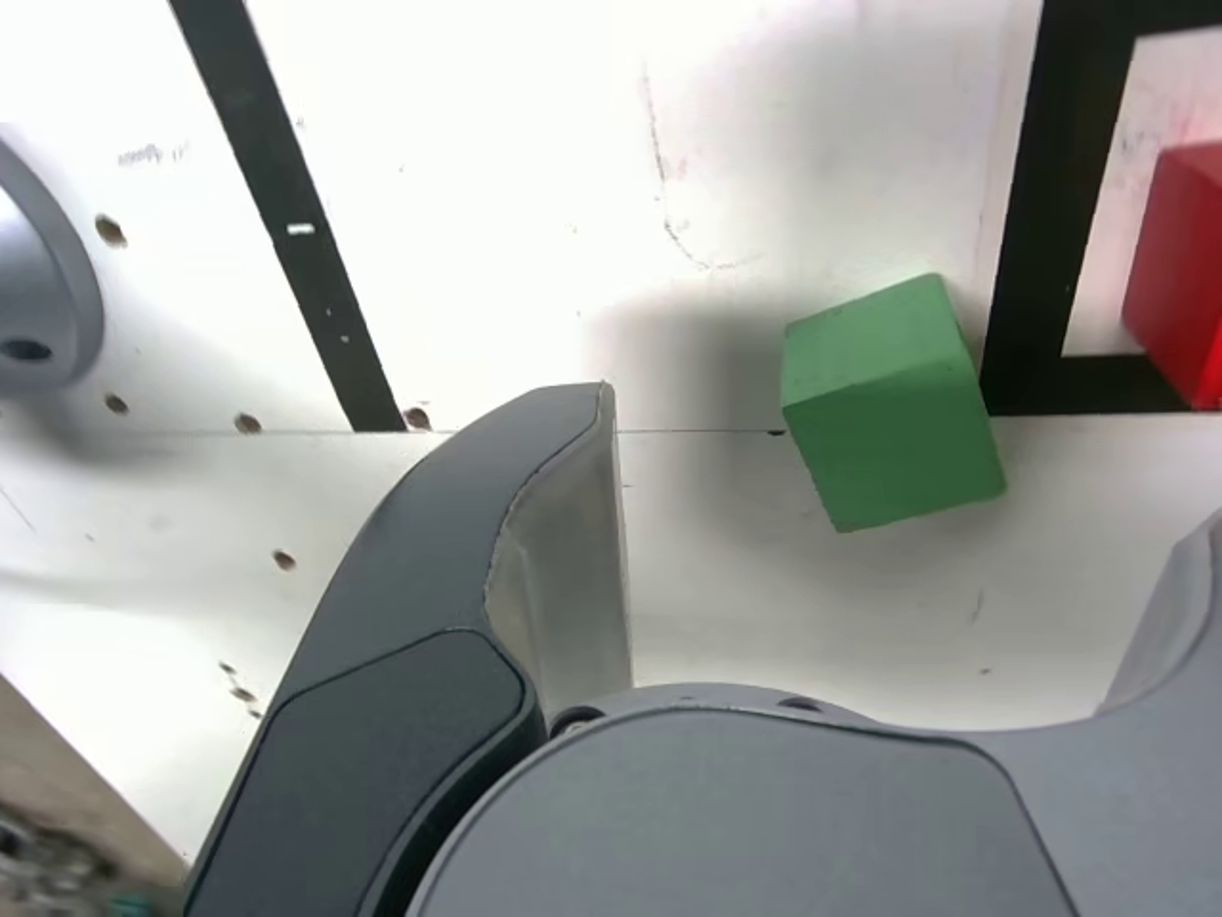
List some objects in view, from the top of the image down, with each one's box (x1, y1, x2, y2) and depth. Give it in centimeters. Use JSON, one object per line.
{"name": "red cube", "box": [1123, 143, 1222, 409], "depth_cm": 15.2}
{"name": "green cube", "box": [781, 275, 1006, 531], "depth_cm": 15.9}

